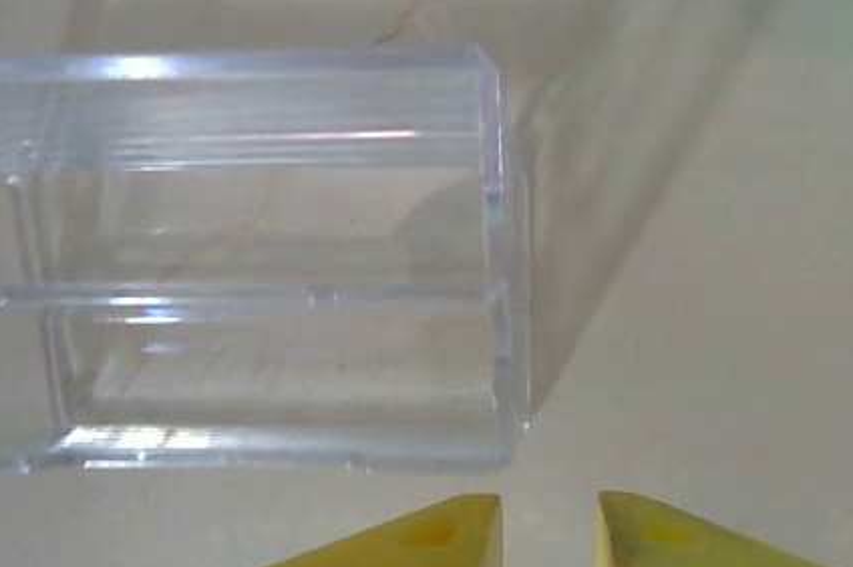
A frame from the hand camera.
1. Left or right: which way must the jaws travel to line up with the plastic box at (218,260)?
My answer: left.
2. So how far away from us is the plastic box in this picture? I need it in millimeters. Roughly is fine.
The plastic box sits about 165 mm away.
